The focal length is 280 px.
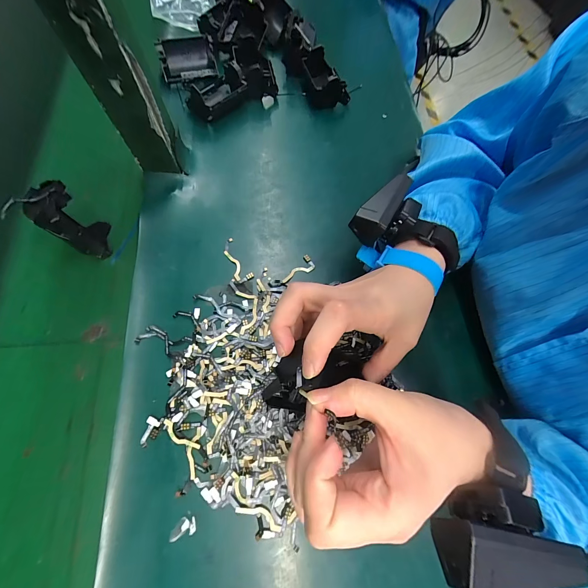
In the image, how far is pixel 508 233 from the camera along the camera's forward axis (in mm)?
236

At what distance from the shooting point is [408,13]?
2.259ft

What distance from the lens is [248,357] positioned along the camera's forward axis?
0.260 m

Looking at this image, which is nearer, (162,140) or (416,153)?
(162,140)

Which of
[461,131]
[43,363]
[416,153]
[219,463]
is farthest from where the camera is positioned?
[416,153]

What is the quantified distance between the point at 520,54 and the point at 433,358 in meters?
2.505

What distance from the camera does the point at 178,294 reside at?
0.281m

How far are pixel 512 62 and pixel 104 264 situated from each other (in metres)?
2.621

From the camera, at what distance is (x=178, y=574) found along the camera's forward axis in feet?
0.683

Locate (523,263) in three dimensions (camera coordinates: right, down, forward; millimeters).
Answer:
(186, -25, 227)

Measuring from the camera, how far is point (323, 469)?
0.450 ft

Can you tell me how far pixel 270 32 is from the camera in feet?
1.387

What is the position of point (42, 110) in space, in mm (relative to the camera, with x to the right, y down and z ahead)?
(-364, -266, 406)

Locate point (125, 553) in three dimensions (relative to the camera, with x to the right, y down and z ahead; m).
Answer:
(-0.124, 0.192, 0.207)

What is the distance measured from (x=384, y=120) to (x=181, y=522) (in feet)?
1.649

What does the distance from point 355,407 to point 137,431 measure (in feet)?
0.620

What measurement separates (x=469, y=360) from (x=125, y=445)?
325 mm

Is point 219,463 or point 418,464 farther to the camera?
point 219,463

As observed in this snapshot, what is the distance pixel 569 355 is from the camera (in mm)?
205

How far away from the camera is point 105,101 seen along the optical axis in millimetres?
242

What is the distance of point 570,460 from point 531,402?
0.136ft

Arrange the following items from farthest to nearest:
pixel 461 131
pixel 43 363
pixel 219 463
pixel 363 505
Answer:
pixel 461 131
pixel 43 363
pixel 219 463
pixel 363 505

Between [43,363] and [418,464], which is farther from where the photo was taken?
[43,363]
